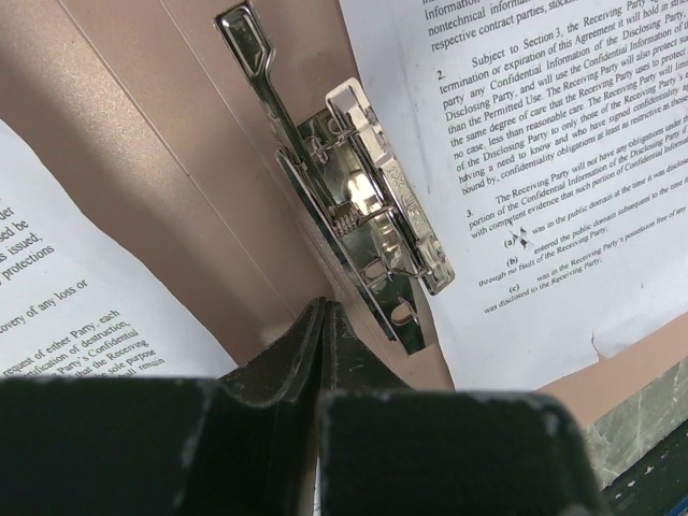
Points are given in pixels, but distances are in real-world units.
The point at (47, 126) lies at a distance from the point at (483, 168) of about 13.3 cm.
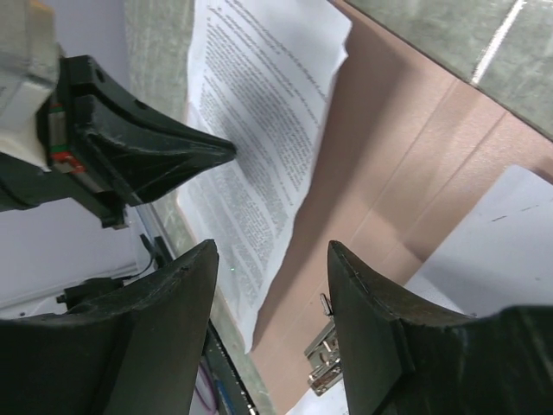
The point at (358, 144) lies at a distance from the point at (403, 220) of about 4.3 cm.
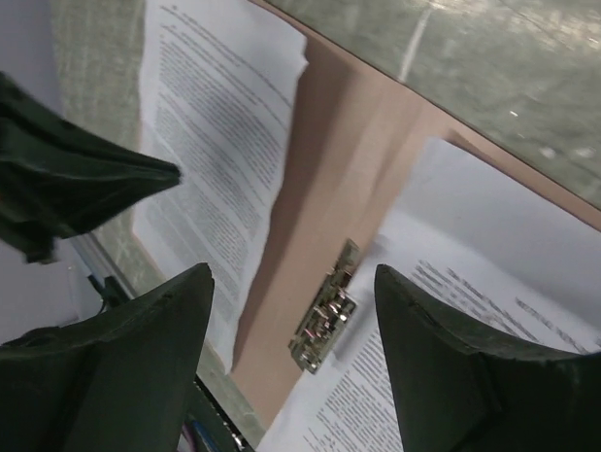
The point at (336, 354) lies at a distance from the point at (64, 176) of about 19.1 cm.
